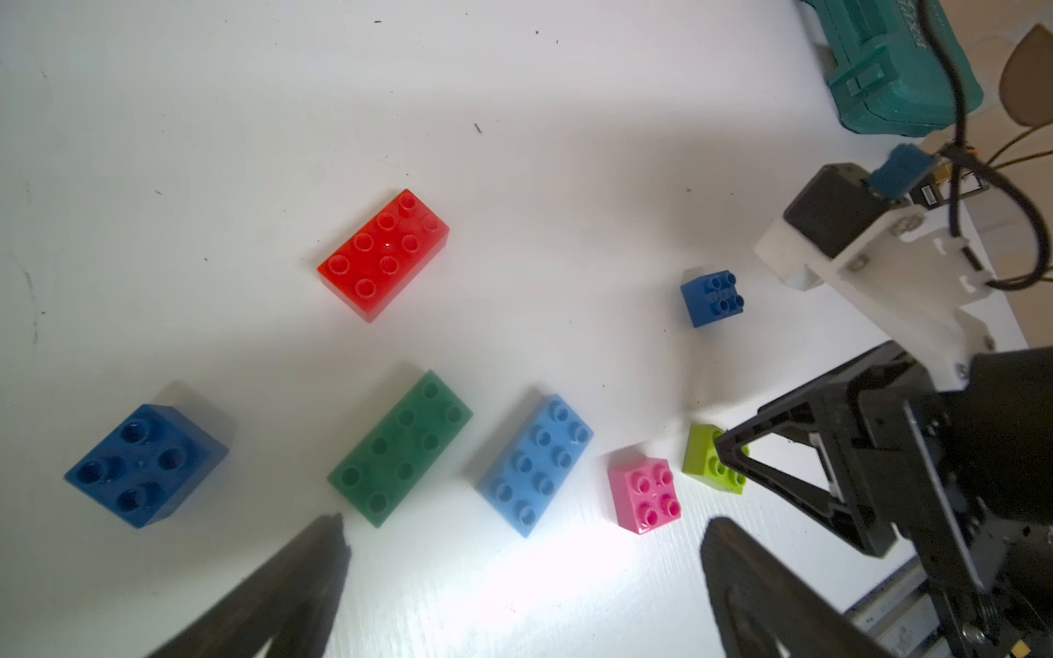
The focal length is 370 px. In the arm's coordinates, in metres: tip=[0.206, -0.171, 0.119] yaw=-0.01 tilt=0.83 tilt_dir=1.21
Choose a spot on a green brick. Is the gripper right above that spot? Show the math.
Green brick: pixel (385, 464)
Spot straight below the gripper: (450, 491)
Gap right in the picture ≈ -0.034 m
Gap up in the picture ≈ 0.014 m
Picture right, in the arm's axes = (cos(yaw), sin(yaw)) = (cos(-0.01), sin(-0.01)) = (1.000, -0.010)
Picture up, in the arm's axes = (-sin(yaw), cos(yaw)) = (0.010, 1.000)
Move = gap right × picture right + gap up × picture up = -0.034 × (1.000, -0.010) + 0.014 × (0.010, 1.000) = (-0.034, 0.014) m
Goal = tip + move = (0.206, -0.171) + (-0.034, 0.014) = (0.172, -0.157) m
Distance to move = √((-0.034)² + 0.014²) = 0.037 m
Lined up (within 0.02 m)? 0.037 ≥ 0.02, so no
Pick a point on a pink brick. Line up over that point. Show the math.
Pink brick: pixel (641, 483)
Spot straight below the gripper: (450, 491)
Gap right in the picture ≈ 0.107 m
Gap up in the picture ≈ 0.001 m
Picture right, in the arm's axes = (cos(yaw), sin(yaw)) = (cos(-0.01), sin(-0.01)) = (1.000, -0.010)
Picture up, in the arm's axes = (-sin(yaw), cos(yaw)) = (0.010, 1.000)
Move = gap right × picture right + gap up × picture up = 0.107 × (1.000, -0.010) + 0.001 × (0.010, 1.000) = (0.107, 0.000) m
Goal = tip + move = (0.206, -0.171) + (0.107, 0.000) = (0.313, -0.171) m
Distance to move = √(0.107² + 0.000²) = 0.107 m
Already lined up (within 0.02 m)? 0.107 ≥ 0.02, so no
